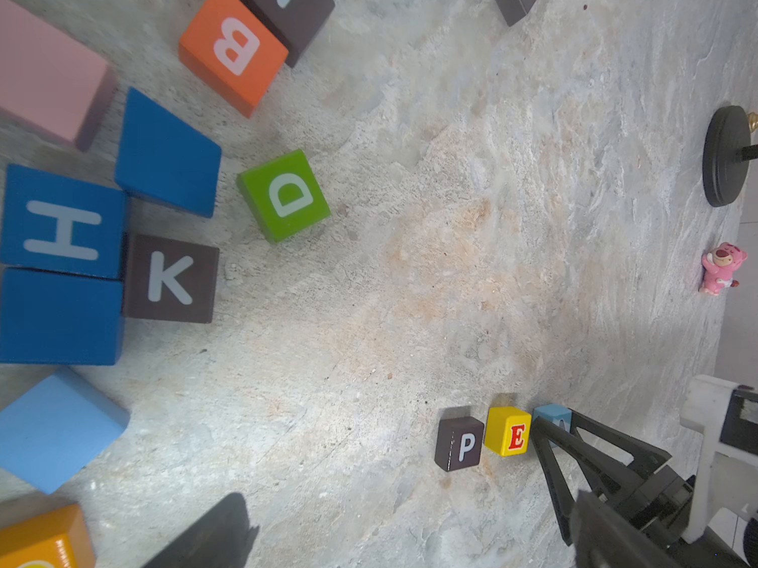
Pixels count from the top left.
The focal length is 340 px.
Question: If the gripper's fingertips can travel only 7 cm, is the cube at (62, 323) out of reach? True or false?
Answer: True.

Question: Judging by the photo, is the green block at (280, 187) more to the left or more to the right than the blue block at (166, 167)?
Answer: Right.

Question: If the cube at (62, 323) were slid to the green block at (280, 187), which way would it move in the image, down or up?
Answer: Up.

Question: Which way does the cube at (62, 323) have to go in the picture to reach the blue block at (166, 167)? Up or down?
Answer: Up.

